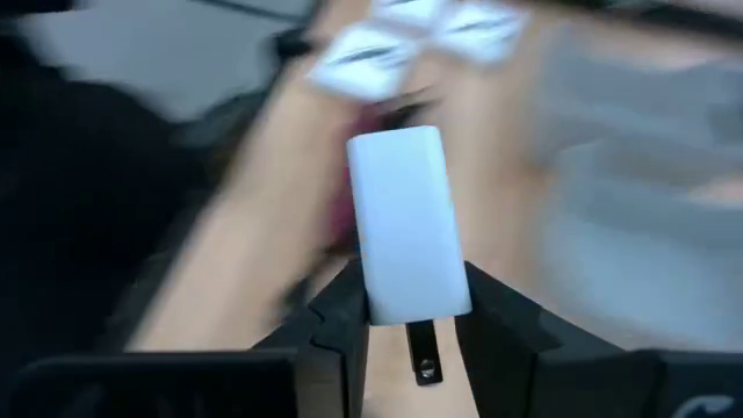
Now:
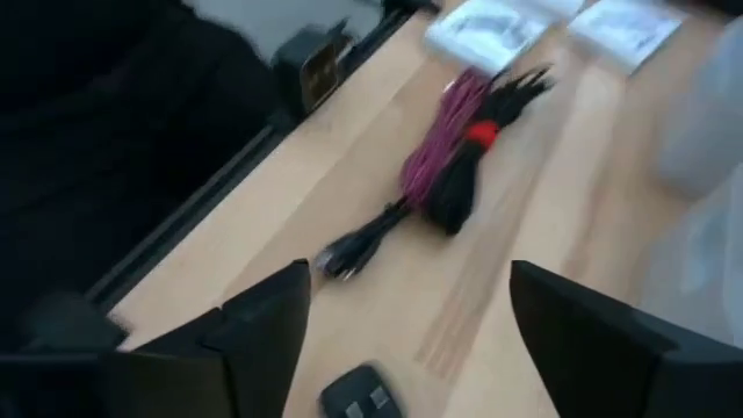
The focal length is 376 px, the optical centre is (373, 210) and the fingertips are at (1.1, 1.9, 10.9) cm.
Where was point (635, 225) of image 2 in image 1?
[517, 208]
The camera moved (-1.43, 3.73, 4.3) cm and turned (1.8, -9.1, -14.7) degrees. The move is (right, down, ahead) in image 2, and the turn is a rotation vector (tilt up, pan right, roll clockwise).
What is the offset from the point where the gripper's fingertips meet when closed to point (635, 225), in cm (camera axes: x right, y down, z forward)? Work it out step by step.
Same point in image 1: (517, 208)
Lens distortion: small
With the camera's turn undone = (517, 208) rotated by (-1.8, 9.1, 14.7) degrees = (584, 268)
Shift in x = 584 - 635 = -51 px
Pixels from centre = 584 - 373 = 211 px
Depth = (focal length * move right - pixels from centre * move ahead) / shift = (376 * (-1.43) - 211 * 4.3) / (-51) = (-537.68 - 907.3) / (-51) = -1444.98 / (-51) = 28.3 cm
Right of the camera: about 20.0 cm
Down from the camera: about 1.1 cm
From the fingertips = (right, down, depth) - fingertips = (20.0, 1.1, 28.3) - (1.1, 1.9, 10.9) = (18.9, -0.8, 17.4) cm
Would closing now pinch that exact spot? no
